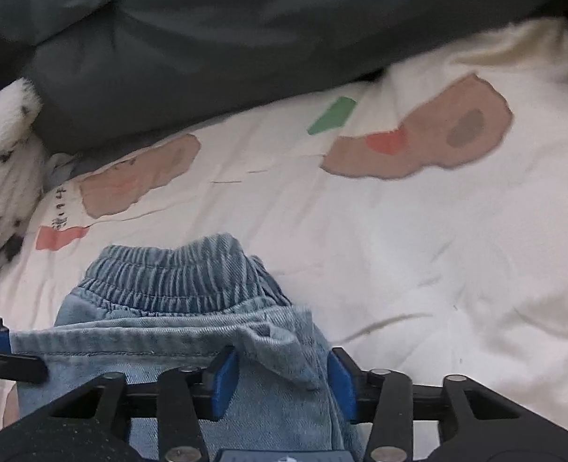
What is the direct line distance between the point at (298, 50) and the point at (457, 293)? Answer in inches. About 10in apart.
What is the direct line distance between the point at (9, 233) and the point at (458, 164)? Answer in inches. About 22in apart.
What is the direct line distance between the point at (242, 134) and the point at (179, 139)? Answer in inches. About 4in apart.
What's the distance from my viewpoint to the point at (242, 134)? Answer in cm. I'd estimate 36cm.
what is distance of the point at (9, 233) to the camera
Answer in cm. Somewhere near 40cm.
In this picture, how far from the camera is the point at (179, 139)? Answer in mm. 405mm.
